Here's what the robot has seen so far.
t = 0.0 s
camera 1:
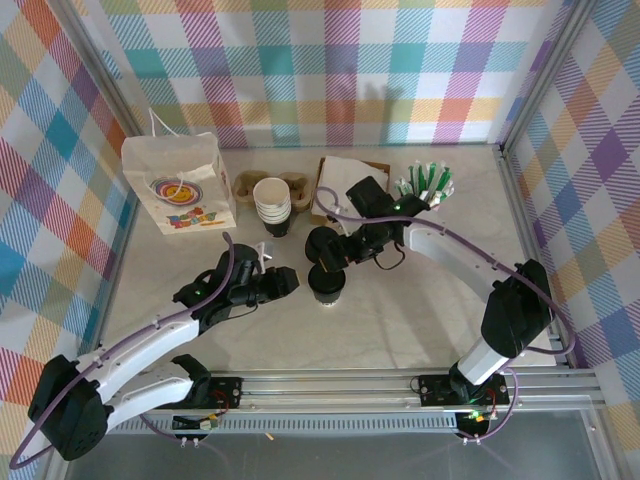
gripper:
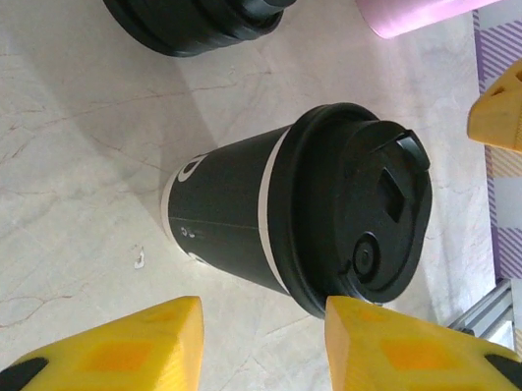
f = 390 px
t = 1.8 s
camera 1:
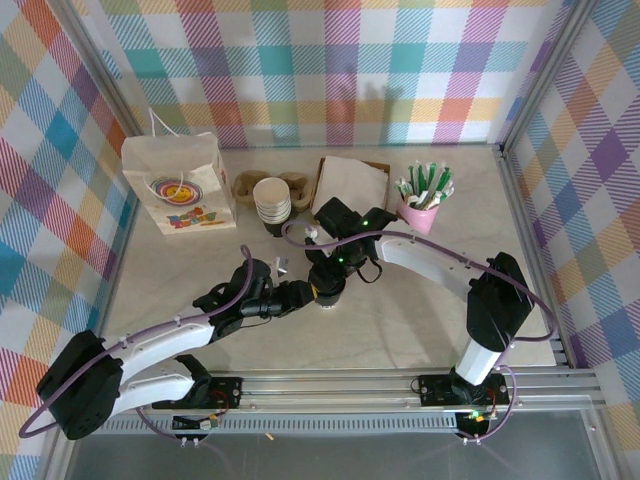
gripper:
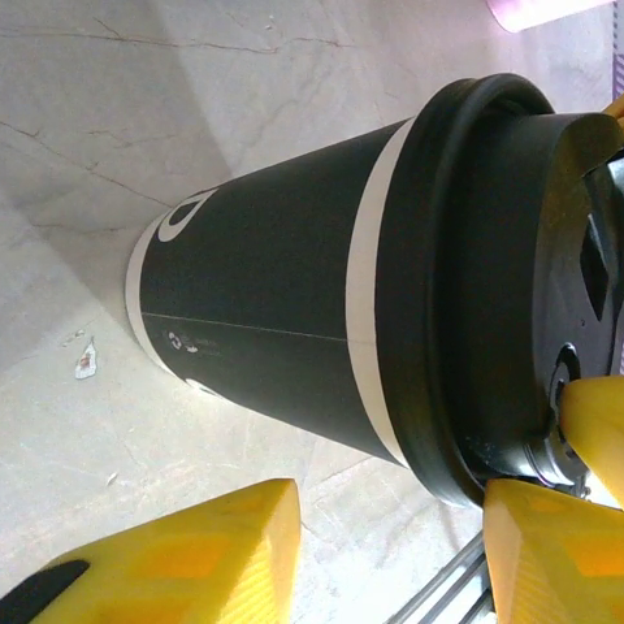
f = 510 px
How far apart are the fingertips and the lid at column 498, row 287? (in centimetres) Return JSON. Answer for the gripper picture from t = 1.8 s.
{"result_cm": 4.6}

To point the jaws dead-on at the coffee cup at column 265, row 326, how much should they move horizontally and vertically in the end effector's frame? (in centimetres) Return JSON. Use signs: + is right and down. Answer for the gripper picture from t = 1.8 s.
{"right_cm": -2.4, "down_cm": -2.7}

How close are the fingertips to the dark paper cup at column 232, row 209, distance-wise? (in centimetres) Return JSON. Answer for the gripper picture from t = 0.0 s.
{"result_cm": 6.5}

